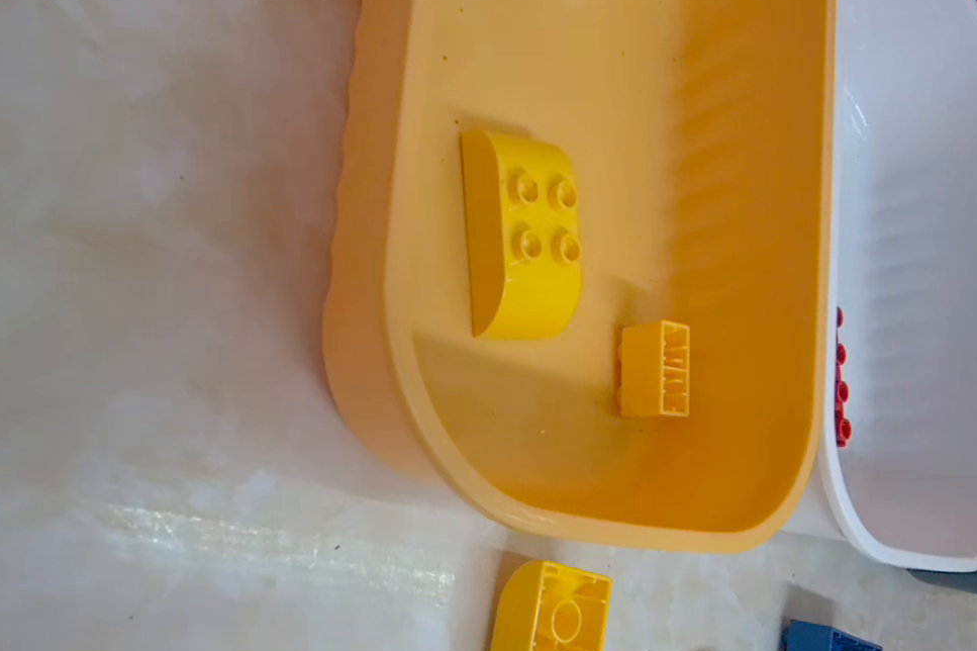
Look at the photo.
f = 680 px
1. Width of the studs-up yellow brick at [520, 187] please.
37 millimeters
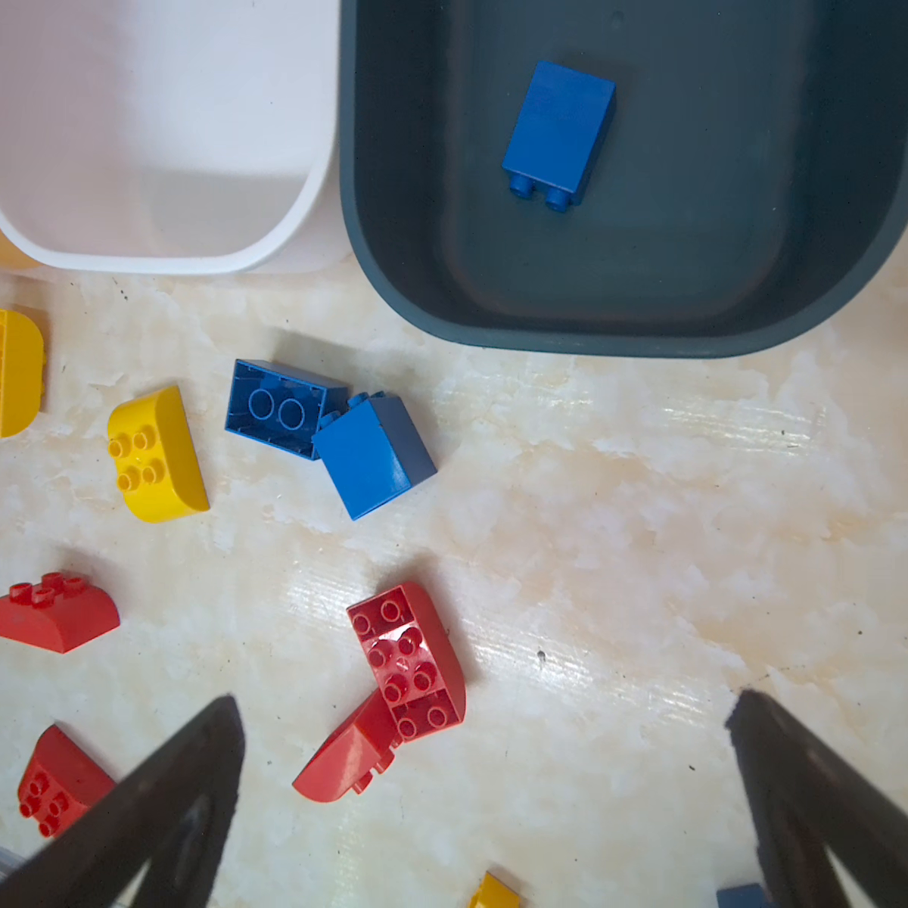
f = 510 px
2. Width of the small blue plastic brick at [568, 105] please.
33 millimeters
